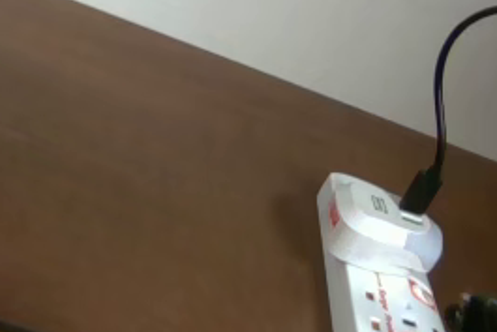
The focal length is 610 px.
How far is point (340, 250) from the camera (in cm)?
36.9
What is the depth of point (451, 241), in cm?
48.4
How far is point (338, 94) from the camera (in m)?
0.64
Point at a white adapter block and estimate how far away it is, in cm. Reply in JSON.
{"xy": [379, 241], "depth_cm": 35.9}
